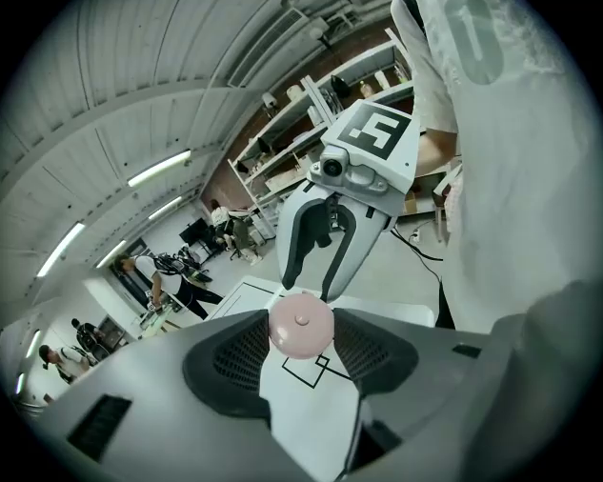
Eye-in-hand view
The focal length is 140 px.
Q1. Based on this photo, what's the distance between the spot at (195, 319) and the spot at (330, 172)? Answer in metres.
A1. 3.43

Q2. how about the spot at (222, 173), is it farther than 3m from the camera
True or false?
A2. True

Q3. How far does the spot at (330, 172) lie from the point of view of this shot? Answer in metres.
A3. 0.13

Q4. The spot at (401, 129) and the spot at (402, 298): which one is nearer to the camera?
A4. spot at (401, 129)

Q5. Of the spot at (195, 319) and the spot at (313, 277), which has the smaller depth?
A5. spot at (313, 277)

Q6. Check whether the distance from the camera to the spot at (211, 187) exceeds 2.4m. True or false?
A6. True

